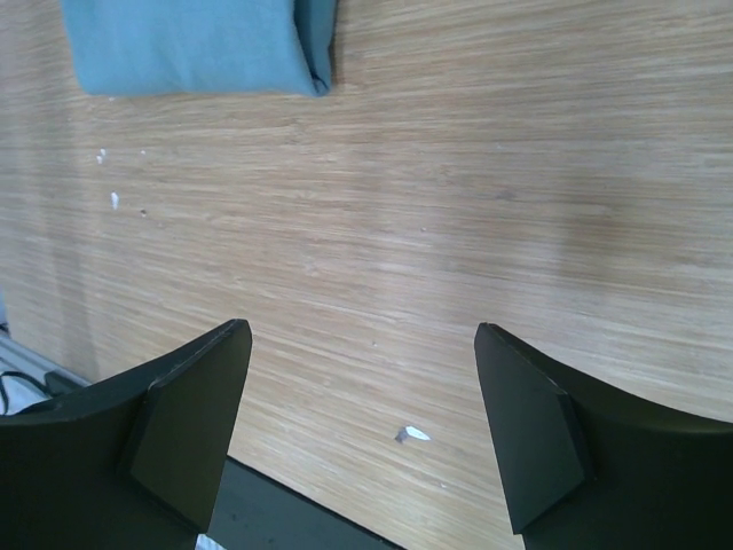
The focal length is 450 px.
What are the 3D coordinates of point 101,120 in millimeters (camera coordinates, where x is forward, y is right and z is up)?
(402, -242, 139)

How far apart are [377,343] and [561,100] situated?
0.169 m

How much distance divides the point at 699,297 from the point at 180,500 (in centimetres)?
20.4

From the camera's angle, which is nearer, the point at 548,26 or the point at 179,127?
the point at 548,26

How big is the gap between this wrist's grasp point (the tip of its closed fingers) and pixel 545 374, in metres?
0.068

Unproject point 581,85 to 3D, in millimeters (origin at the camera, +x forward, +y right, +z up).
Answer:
(193, 92, 82)

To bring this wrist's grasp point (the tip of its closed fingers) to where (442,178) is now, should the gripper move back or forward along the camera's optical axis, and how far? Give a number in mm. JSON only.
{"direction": "forward", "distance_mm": 87}

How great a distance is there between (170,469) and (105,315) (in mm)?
454

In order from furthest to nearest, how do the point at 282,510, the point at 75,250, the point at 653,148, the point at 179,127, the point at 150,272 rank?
1. the point at 75,250
2. the point at 150,272
3. the point at 282,510
4. the point at 179,127
5. the point at 653,148

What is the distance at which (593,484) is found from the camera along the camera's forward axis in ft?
0.234

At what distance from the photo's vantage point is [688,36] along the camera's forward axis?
17.0 cm

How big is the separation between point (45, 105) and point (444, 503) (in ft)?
1.705

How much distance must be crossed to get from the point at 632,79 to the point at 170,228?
34.1cm

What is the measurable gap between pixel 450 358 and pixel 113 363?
1.327ft

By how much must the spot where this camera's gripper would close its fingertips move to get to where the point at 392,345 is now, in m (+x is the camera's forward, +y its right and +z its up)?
(0.129, 0.018, -0.026)

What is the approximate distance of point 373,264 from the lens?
0.894 feet

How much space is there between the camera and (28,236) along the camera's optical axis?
543mm

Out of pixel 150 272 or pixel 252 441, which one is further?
pixel 150 272

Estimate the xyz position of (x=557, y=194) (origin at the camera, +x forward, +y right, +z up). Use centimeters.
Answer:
(20.8, 8.8, 3.7)

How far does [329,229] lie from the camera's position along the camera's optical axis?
11.25 inches

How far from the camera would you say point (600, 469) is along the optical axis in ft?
0.228

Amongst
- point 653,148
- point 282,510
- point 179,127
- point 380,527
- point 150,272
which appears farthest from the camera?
point 150,272

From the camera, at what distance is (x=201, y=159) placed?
339mm

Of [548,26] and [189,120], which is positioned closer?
[548,26]

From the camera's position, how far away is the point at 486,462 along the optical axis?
25.9 centimetres

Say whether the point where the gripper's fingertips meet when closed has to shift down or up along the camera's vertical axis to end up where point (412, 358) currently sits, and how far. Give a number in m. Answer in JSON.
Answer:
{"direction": "down", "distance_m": 0.033}

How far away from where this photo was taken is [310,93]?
24.9 centimetres
